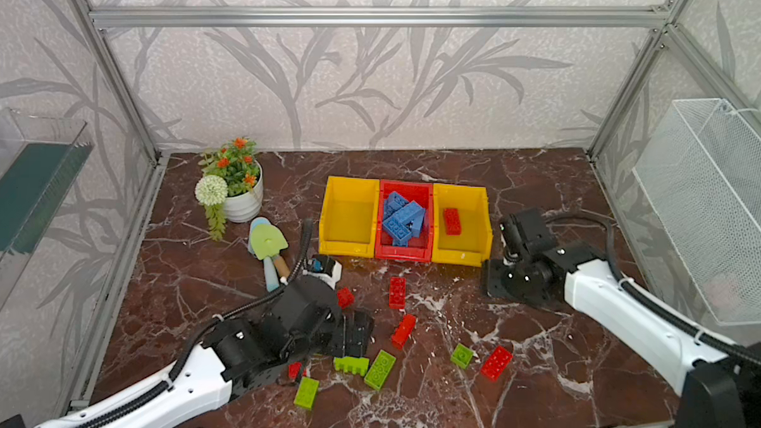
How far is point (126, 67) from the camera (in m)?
1.062
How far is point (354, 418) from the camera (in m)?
0.818
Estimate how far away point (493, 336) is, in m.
0.916
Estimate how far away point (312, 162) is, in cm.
121.9
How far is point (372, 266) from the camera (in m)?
1.013
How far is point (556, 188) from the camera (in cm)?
116.4
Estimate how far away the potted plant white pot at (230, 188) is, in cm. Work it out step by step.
Physical size ~ 14.8 cm
Edges: (197, 200), (262, 176)
Apparent size = sqrt((262 - 197)**2 + (200 - 176)**2) = 69 px
Focal length ~ 470 px
Depth = focal length * physical size / apparent size = 470 * 14.8 / 69 = 100.8 cm
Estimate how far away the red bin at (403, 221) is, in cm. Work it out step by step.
Physical size ~ 18.8 cm
Edges: (403, 180), (403, 262)
Apparent size = 262 - 180 = 82 px
Depth = focal length * physical size / apparent size = 470 * 18.8 / 82 = 107.8 cm
